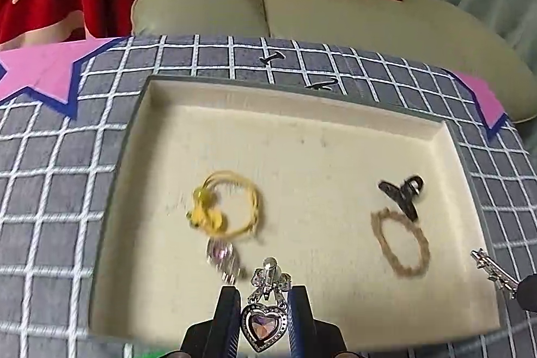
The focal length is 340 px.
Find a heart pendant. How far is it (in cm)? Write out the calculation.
Location: (265, 323)
Opposite edges: (250, 303), (276, 341)
Apparent size = √((276 − 250)² + (341 − 303)²) = 46 px
Physical size ≈ 1.8 cm
Distance = focal length × physical size ÷ apparent size = 340 × 1.8 ÷ 46 = 13.3 cm
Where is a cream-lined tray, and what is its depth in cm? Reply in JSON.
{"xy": [316, 156], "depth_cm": 28.2}
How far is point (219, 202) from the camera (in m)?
0.244
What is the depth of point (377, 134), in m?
0.311
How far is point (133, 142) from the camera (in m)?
0.236
